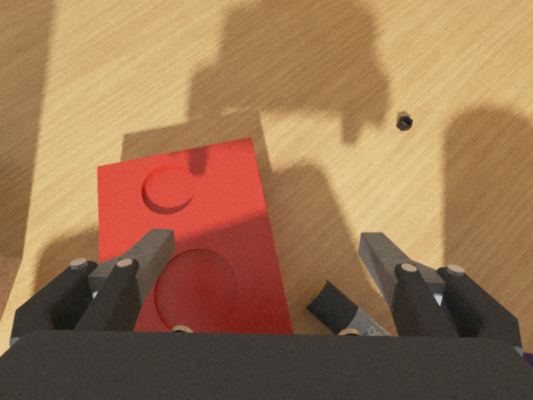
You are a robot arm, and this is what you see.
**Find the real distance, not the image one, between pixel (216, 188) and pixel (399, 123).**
141 millimetres.

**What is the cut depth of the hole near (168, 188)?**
4 millimetres.

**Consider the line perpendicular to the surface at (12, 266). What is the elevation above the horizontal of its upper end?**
0°.

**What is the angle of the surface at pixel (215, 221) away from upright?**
90°.

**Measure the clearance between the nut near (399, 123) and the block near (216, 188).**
109 millimetres.

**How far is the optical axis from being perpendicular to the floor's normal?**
73°.

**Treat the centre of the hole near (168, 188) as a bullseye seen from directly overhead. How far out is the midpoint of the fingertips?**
72 millimetres.

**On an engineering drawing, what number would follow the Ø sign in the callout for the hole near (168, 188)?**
33 millimetres.

